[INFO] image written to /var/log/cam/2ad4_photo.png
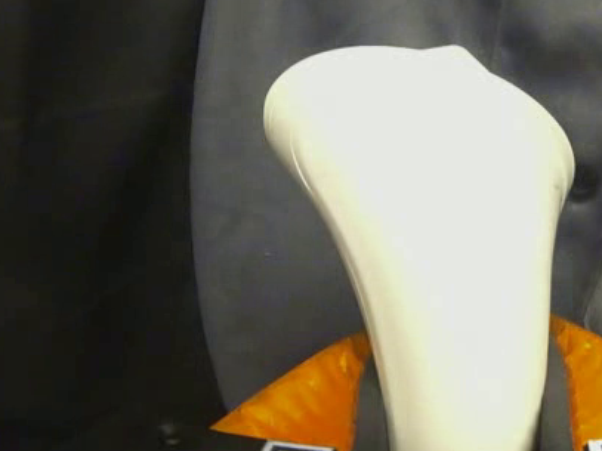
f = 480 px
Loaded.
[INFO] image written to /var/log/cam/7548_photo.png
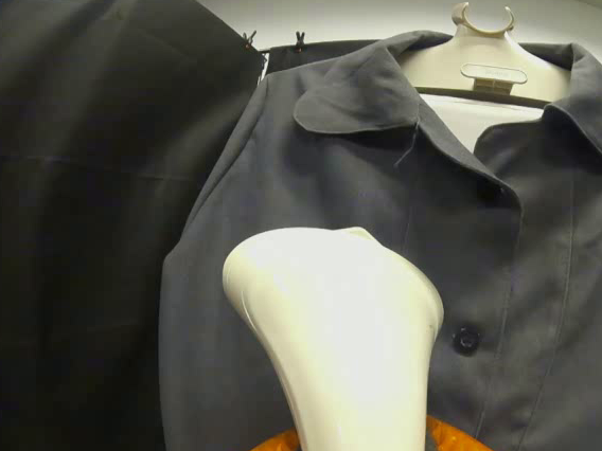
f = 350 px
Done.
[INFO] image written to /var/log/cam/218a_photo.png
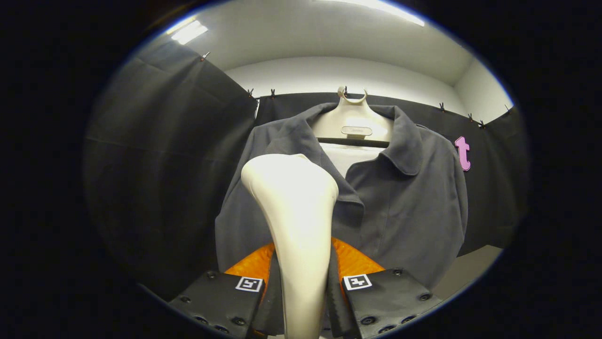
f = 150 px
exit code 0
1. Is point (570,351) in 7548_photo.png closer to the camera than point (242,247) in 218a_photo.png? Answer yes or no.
Yes.
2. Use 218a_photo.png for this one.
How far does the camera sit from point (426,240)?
Around 155mm.
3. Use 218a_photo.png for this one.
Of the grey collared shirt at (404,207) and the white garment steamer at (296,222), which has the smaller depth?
The white garment steamer.
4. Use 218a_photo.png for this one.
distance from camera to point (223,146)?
Around 792mm.
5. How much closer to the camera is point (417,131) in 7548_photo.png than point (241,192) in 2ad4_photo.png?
50mm.
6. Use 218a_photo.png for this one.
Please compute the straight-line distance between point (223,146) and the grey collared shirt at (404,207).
Around 906mm.
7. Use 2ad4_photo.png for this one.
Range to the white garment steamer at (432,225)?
Around 111mm.
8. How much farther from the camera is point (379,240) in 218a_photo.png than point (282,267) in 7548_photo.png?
51mm.
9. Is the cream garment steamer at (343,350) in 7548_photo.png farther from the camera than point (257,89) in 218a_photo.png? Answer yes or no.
No.
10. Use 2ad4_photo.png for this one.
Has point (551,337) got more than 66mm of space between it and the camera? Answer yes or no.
Yes.
